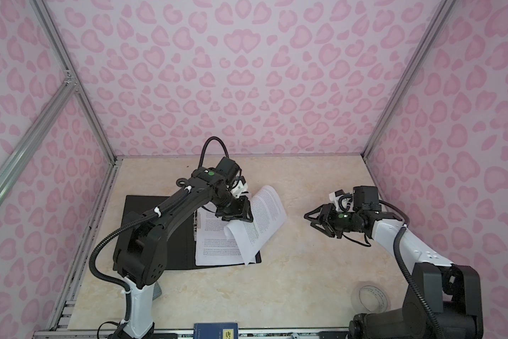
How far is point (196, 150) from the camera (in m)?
1.242
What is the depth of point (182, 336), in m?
0.778
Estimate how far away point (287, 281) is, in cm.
87.4
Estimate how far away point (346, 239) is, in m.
0.758
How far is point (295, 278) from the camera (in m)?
0.879
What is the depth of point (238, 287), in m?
0.862
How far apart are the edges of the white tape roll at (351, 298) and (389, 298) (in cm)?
11.6
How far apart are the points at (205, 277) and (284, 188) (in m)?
0.487
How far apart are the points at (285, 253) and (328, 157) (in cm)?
54.3
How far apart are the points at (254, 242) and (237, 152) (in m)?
0.529
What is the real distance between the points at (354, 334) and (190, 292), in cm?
47.1
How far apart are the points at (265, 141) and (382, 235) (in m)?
0.693
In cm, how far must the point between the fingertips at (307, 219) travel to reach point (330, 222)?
10.6
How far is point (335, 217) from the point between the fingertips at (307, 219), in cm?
11.3
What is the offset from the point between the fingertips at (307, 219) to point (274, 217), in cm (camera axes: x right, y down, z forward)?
-9.7, 0.2, 7.1
